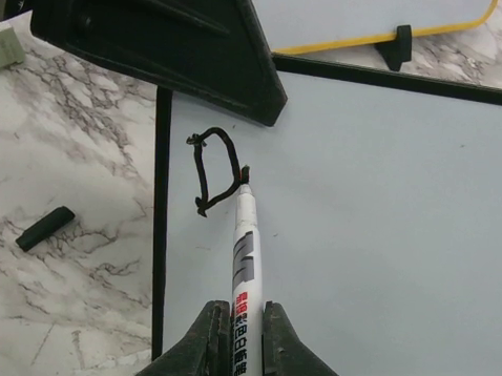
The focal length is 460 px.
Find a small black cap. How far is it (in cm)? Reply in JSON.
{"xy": [44, 228], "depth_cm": 31.3}
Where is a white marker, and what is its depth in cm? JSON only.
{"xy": [243, 263], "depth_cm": 15.4}
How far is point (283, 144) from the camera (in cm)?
18.5
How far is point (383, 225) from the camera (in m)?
0.210
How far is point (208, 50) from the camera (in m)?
0.156
